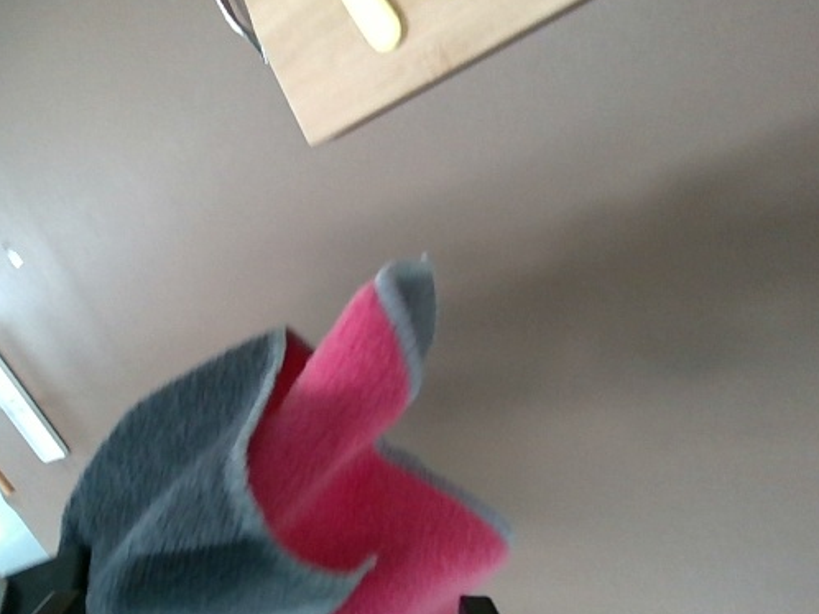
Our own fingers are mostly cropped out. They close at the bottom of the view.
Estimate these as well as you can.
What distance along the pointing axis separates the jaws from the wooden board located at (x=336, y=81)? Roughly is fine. approx. 26 cm
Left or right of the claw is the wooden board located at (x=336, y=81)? right
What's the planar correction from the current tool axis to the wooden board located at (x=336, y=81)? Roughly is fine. 2 cm right / 21 cm up
